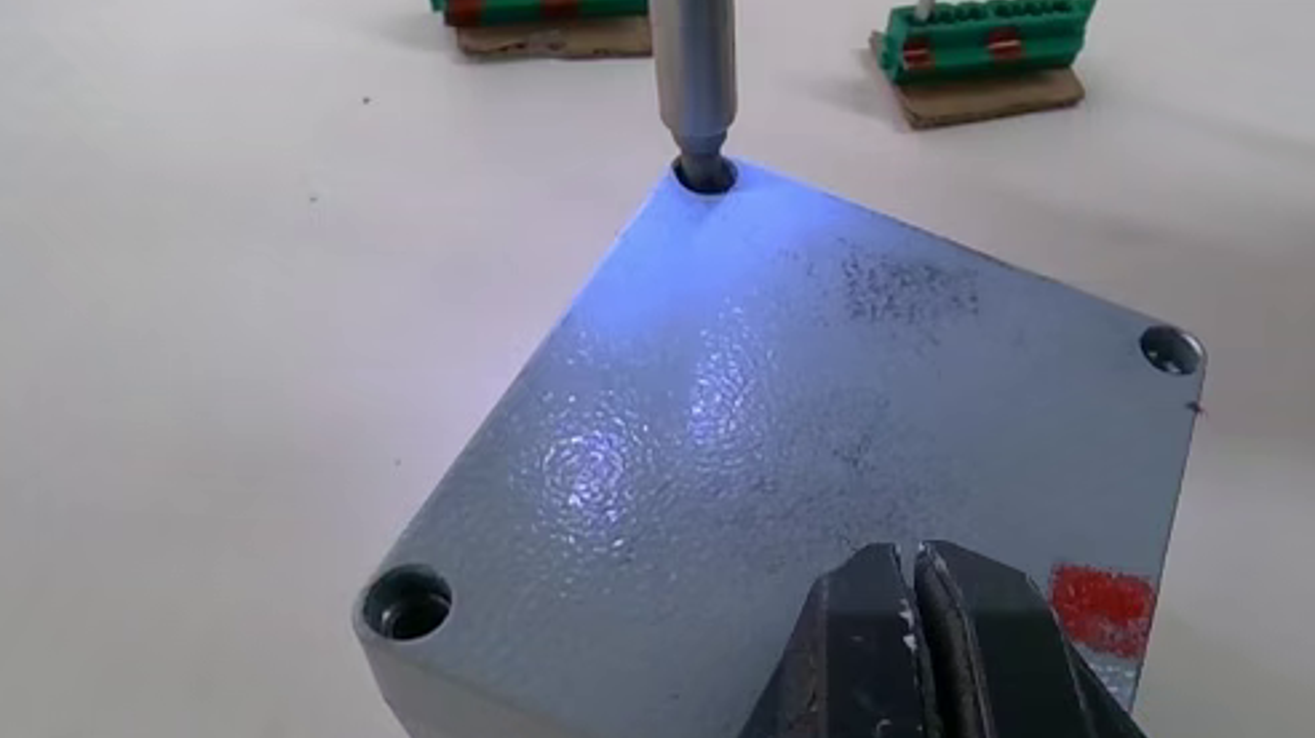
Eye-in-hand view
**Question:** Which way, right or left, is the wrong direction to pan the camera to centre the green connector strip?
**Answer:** left

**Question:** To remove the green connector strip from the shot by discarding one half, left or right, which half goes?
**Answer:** right

